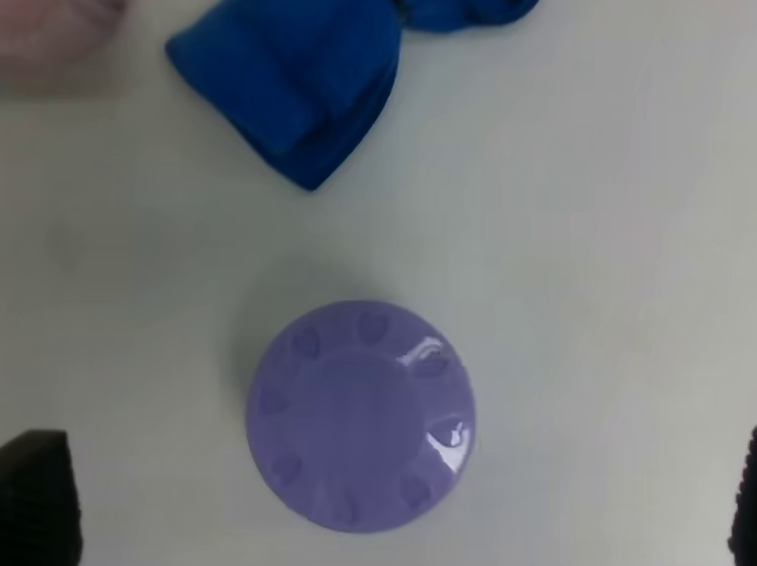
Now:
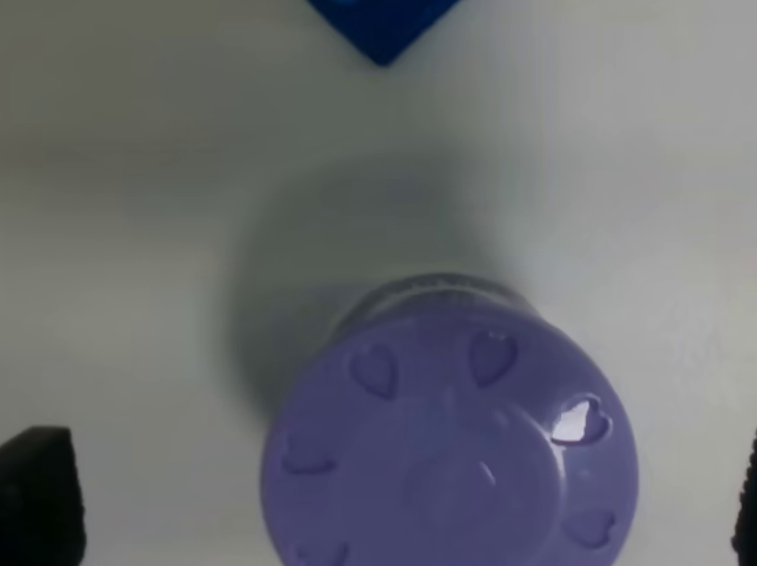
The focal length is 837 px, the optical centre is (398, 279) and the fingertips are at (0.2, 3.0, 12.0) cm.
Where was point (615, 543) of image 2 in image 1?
[464, 445]
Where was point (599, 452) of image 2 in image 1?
[444, 379]
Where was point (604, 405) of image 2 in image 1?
[443, 351]
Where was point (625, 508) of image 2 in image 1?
[467, 418]
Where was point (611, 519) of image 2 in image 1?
[458, 425]
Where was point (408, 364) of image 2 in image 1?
[325, 335]
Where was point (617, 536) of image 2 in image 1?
[465, 439]
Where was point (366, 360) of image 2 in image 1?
[301, 337]
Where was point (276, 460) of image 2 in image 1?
[255, 407]
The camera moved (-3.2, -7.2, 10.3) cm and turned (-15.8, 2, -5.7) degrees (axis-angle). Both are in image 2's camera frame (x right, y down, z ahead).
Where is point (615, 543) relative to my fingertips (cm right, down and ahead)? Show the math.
In image 1: (464, 445)
Lens distortion: small
Without the rotation = (464, 445) rotated by (15.8, -2, 5.7) degrees = (429, 216)
Parallax in y = 216 − 543 = -327 px
Pixels from centre = 216 − 279 = -63 px
Depth = (focal length × move down − pixels from centre × move ahead) / parallax = (837 × (-7.2) − (-63) × 10.3) / (-327) = (-6026.4 − (-648.9)) / (-327) = -5377.5 / (-327) = 16.4 cm
Right of the camera = (x − centre x) × depth / focal length = (615 − 398) × 16.4 / 837 = 4.3 cm
Down from the camera = (y − centre y) × depth / focal length = (543 − 279) × 16.4 / 837 = 5.2 cm
Offset = (right, down, depth) − fingertips = (4.3, 5.2, 16.4) − (0.2, 3.0, 12.0) = (4.1, 2.2, 4.4) cm
Is that point where the fingertips would close? no
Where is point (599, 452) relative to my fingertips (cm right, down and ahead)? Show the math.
In image 1: (444, 379)
Lens distortion: small
Without the rotation = (444, 379) rotated by (15.8, -2, 5.7) degrees = (416, 150)
Parallax in y = 150 − 452 = -302 px
Pixels from centre = 150 − 279 = -129 px
Depth = (focal length × move down − pixels from centre × move ahead) / parallax = (837 × (-7.2) − (-129) × 10.3) / (-302) = (-6026.4 − (-1328.7)) / (-302) = -4697.7 / (-302) = 15.6 cm
Right of the camera = (x − centre x) × depth / focal length = (599 − 398) × 15.6 / 837 = 3.7 cm
Down from the camera = (y − centre y) × depth / focal length = (452 − 279) × 15.6 / 837 = 3.2 cm
Offset = (right, down, depth) − fingertips = (3.7, 3.2, 15.6) − (0.2, 3.0, 12.0) = (3.5, 0.2, 3.6) cm
Is that point where the fingertips would close? no
